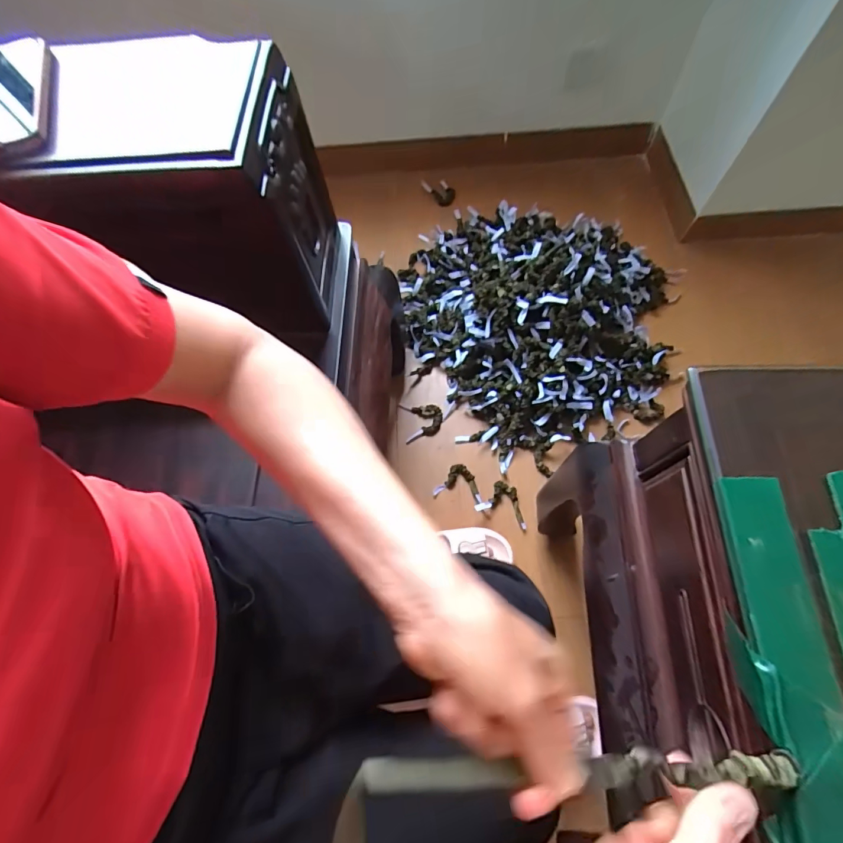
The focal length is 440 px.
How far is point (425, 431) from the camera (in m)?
0.996
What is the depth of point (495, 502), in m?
0.901
